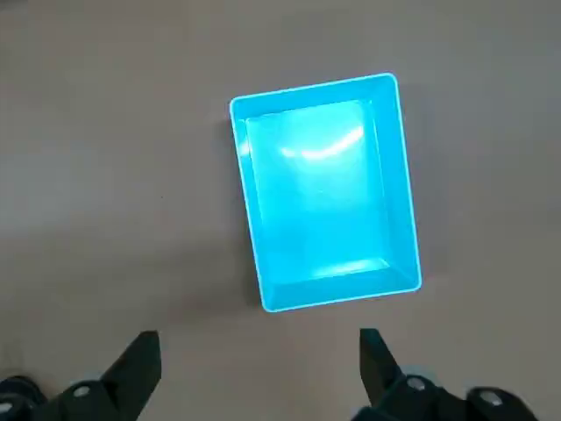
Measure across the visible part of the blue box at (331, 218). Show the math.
Physical size ≈ 32.7 cm
Opposite edges: (312, 86), (344, 300)
Size in pixels = √((344 - 312)² + (300 - 86)²) = 216 px
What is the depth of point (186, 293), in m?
0.616
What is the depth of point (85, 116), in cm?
59.1
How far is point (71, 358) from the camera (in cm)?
63.0
